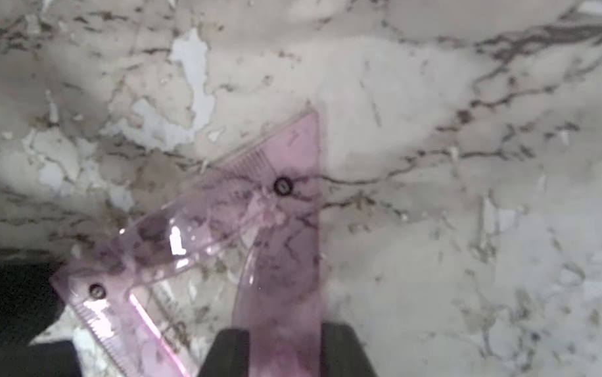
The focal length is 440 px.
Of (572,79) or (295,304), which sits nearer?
(572,79)

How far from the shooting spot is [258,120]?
8.8 cm

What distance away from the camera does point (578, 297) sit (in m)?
0.097

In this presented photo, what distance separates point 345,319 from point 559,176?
0.167 feet

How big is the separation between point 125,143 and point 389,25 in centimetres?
5.8

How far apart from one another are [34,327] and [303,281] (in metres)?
0.063

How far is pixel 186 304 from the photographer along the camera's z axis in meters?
0.104

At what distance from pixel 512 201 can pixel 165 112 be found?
2.80 inches

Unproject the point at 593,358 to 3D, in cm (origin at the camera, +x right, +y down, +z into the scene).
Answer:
(5.9, 3.1, 10.2)

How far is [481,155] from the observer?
3.45 inches

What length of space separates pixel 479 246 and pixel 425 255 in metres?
0.011

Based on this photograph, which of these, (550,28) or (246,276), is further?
(246,276)

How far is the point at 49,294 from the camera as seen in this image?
104mm

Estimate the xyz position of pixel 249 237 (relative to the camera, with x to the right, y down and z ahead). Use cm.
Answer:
(-1.1, 0.9, 9.7)

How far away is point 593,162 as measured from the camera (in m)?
0.087

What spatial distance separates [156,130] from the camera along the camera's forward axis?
0.090 meters

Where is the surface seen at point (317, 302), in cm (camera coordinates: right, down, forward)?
(0.3, 2.2, 10.2)

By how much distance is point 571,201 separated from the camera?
90 millimetres

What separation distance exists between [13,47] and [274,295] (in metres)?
0.075

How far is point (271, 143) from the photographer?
0.294 feet

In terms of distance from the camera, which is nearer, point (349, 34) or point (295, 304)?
point (349, 34)
